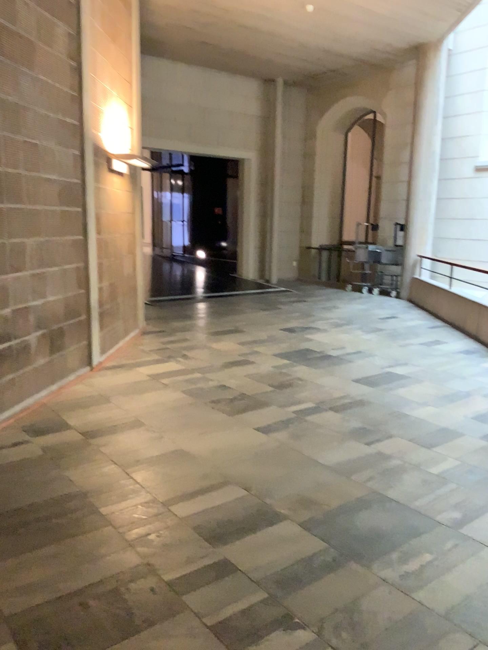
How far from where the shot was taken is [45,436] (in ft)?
12.3

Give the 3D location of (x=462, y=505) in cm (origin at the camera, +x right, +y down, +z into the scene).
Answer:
(117, 98, 293)

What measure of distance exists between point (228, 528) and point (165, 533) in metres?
0.31

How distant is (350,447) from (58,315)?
2.74 m

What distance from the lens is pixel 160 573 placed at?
2.33m

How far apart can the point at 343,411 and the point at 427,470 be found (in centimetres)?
108

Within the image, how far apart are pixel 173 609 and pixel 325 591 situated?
62 centimetres

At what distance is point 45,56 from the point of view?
4324 mm

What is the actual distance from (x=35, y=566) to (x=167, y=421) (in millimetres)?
1785

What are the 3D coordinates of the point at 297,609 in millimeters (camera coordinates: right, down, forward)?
(204, 1119, 2121)

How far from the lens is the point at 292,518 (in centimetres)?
279

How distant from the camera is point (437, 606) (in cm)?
217

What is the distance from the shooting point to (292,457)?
3.51 m

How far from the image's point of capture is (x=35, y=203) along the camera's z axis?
427 centimetres

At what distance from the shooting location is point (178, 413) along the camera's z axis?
4254mm

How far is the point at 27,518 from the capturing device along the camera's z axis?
2742 mm

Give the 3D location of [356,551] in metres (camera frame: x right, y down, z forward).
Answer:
(0.51, 1.05, 2.51)

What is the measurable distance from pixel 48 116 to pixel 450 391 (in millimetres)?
4147

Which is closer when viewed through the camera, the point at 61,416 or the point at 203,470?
the point at 203,470
